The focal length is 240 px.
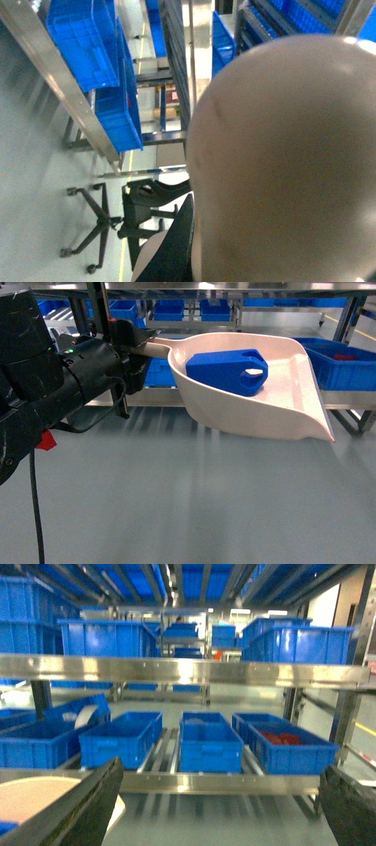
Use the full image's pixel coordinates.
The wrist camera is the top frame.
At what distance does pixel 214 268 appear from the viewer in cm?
6.1

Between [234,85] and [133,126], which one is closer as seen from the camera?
[234,85]

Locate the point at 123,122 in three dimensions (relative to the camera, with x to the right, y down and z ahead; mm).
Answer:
(-351, -115, 1170)

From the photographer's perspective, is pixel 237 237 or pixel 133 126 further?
pixel 133 126

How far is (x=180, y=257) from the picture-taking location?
2.59 inches

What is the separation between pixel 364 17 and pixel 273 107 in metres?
0.92

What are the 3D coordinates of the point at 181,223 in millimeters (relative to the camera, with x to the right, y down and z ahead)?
(-4, 26, 78)

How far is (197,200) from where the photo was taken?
0.216 feet

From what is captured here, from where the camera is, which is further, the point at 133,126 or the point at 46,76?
the point at 133,126

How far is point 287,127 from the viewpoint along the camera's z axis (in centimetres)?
4.8

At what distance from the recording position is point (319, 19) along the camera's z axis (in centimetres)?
115.0

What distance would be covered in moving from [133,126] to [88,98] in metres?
0.26

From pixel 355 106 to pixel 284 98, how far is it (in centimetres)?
1.3

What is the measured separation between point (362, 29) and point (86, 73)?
3.202ft

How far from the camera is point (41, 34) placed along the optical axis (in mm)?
794

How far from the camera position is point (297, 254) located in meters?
0.05

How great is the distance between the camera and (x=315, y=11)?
3.798 ft
